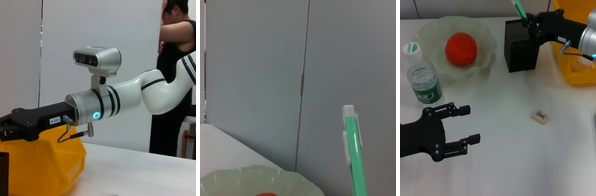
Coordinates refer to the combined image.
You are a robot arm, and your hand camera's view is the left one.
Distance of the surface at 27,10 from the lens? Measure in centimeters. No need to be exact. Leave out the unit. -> 78
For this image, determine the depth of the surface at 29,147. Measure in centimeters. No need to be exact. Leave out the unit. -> 44
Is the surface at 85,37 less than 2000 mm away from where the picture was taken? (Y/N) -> Y
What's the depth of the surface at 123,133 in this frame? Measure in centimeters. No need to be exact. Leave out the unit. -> 84
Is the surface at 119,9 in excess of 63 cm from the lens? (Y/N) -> Y
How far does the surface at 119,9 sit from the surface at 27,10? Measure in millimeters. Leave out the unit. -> 293
